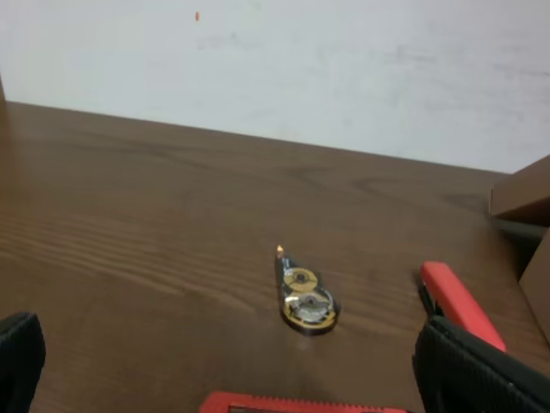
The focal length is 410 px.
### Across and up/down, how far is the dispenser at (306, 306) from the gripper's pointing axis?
0.062 m to the right, then 0.146 m down

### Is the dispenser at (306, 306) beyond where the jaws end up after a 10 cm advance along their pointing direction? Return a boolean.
true

